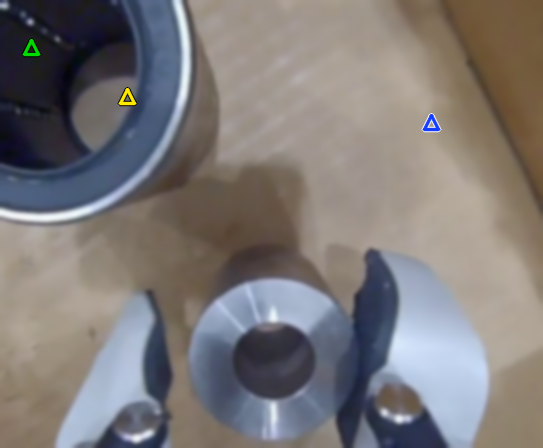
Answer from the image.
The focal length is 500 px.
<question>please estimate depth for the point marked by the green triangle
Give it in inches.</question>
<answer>4.5 inches</answer>
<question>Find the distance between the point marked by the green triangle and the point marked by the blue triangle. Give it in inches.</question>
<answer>4.2 inches</answer>
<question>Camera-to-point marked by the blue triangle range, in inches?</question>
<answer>5.8 inches</answer>
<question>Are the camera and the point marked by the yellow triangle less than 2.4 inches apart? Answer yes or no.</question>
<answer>no</answer>
